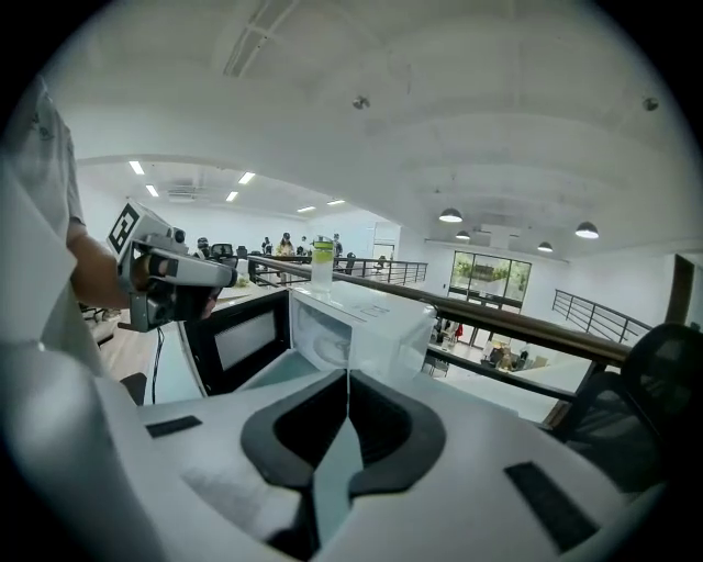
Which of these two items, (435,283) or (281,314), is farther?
(435,283)

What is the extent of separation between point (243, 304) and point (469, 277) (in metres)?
7.366

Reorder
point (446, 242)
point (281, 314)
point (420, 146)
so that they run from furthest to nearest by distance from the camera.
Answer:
1. point (446, 242)
2. point (420, 146)
3. point (281, 314)

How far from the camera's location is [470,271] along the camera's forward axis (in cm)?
573.3

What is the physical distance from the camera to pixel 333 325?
724 millimetres

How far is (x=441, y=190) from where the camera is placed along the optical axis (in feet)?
12.243

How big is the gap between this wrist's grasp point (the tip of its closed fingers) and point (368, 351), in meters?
0.217

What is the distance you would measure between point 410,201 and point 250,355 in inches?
194.05

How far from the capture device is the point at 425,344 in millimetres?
468

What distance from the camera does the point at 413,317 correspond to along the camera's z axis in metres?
0.377

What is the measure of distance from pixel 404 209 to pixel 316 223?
3.172 metres

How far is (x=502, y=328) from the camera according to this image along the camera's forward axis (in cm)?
42.5

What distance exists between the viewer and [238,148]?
141.1 centimetres

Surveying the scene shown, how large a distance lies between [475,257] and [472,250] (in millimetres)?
274

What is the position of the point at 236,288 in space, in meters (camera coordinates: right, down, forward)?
(-1.062, 0.025, 1.375)

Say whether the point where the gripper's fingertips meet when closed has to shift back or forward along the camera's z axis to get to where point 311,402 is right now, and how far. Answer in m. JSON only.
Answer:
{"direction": "back", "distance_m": 0.034}

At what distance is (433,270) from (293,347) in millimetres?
7175

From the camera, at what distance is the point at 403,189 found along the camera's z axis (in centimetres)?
381.5

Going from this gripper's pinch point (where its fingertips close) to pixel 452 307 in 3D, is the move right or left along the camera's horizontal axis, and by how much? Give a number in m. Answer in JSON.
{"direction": "right", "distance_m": 0.370}

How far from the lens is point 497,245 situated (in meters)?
4.410

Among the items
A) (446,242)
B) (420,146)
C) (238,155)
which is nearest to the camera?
(238,155)

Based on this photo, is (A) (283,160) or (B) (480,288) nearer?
(A) (283,160)

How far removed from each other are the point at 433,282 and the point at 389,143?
560.6cm

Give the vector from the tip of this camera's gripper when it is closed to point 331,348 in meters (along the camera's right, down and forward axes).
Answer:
(-0.061, 0.172, 0.460)

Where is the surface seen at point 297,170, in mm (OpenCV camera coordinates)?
(-763, -1649, 2039)

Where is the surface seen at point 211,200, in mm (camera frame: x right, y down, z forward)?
(-4270, -2625, 3877)

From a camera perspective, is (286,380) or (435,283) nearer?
(286,380)
